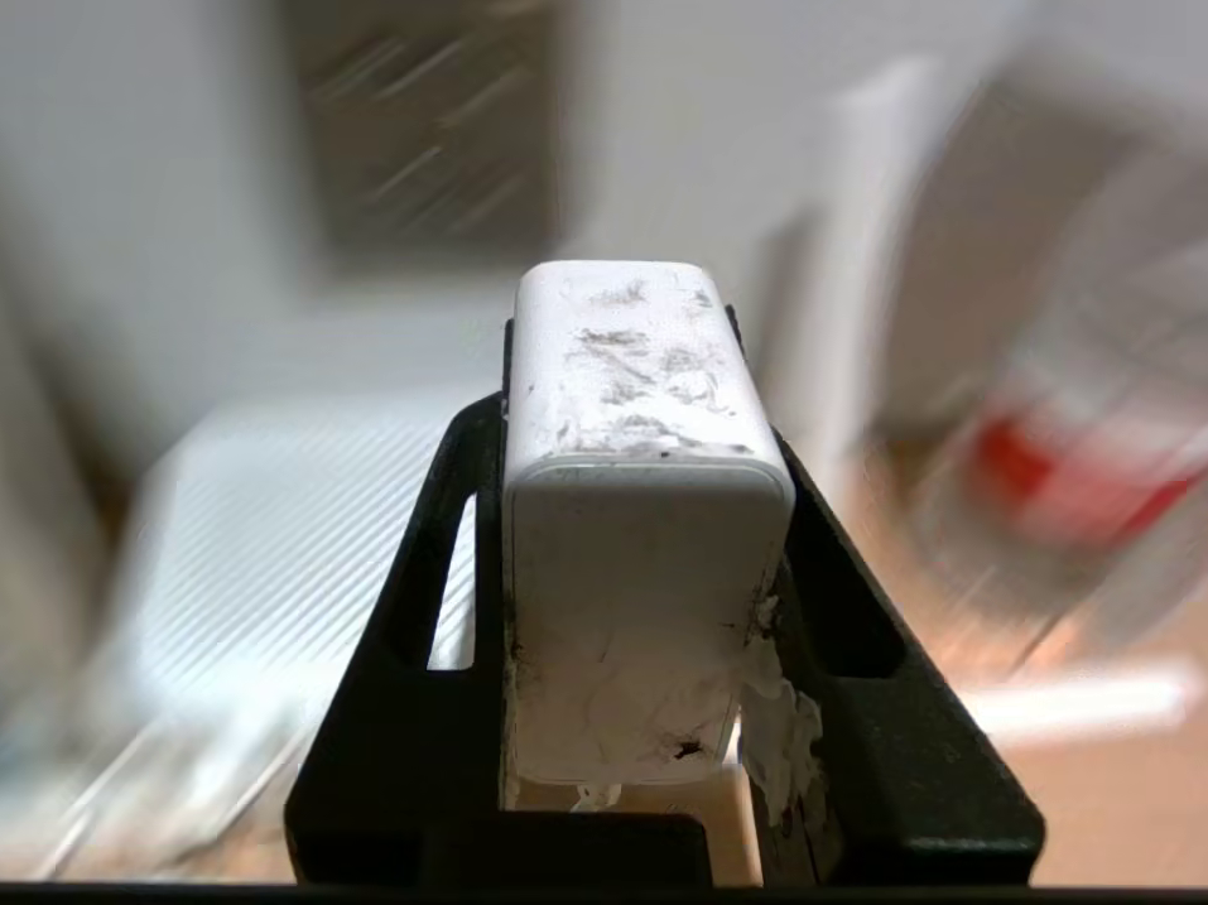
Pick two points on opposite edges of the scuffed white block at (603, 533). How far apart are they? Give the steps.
Physical size ≈ 3.3 cm
Opposite edges: (504, 533), (787, 533)
Size in pixels = 787 - 504 = 283 px
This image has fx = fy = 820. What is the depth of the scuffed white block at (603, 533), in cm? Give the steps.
Distance from the camera = focal length * physical size / size in pixels = 820 * 3.3 / 283 = 9.6 cm
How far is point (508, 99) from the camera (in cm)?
23.4
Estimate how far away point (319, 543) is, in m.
0.298
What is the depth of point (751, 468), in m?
0.093
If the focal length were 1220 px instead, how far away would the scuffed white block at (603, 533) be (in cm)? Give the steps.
Distance from the camera = focal length * physical size / size in pixels = 1220 * 3.3 / 283 = 14.2 cm
